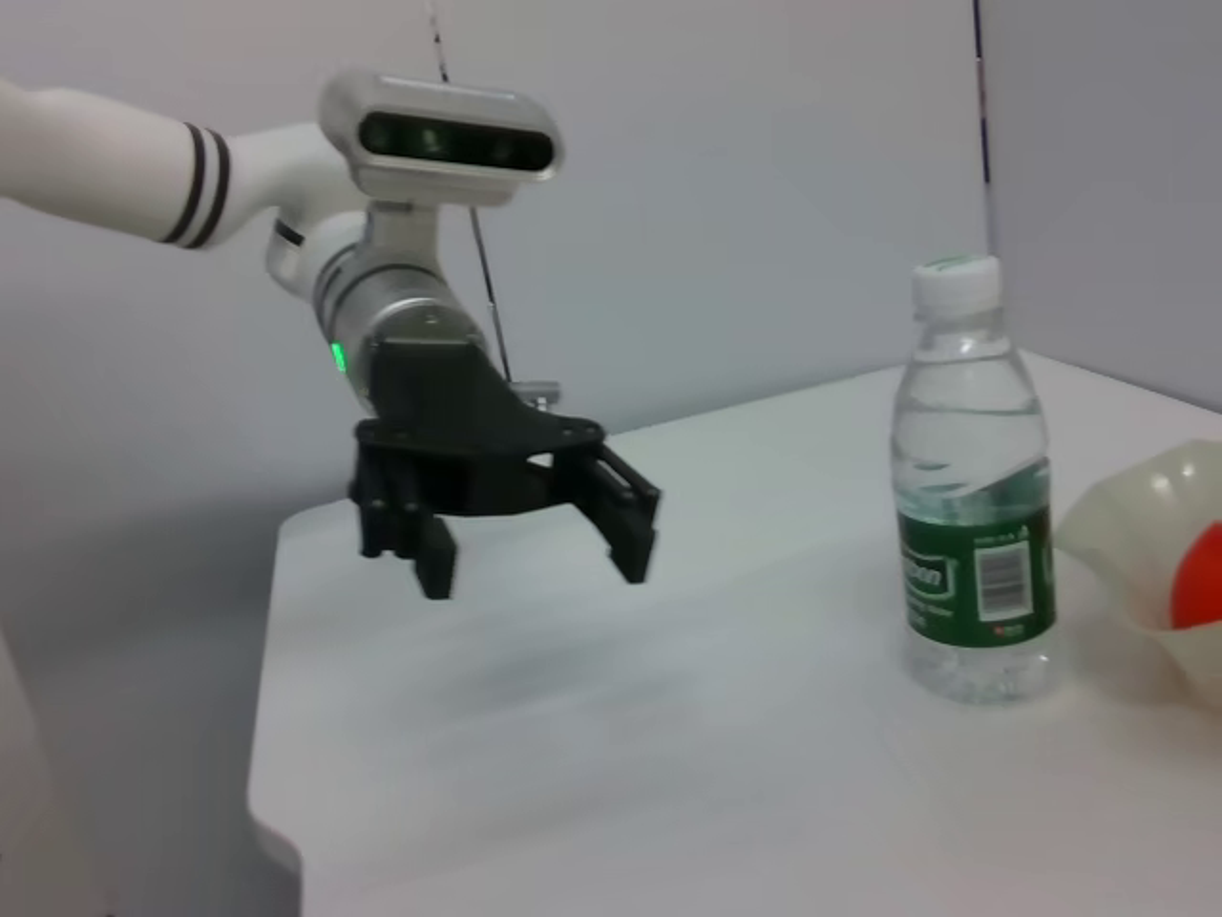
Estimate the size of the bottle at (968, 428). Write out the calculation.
Physical size ≈ 17.8 cm
Endpoints: (959, 259), (983, 703)
Size in the image = sqrt((983 - 959)^2 + (703 - 259)^2) = 445 px
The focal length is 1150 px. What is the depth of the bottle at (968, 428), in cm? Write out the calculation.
Depth = focal length * physical size / size in the image = 1150 * 17.8 / 445 = 46.0 cm
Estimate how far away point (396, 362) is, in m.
0.420
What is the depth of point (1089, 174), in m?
0.799
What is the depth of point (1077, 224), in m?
0.824
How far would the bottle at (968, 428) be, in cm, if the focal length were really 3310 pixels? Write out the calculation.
Depth = focal length * physical size / size in the image = 3310 * 17.8 / 445 = 132.4 cm
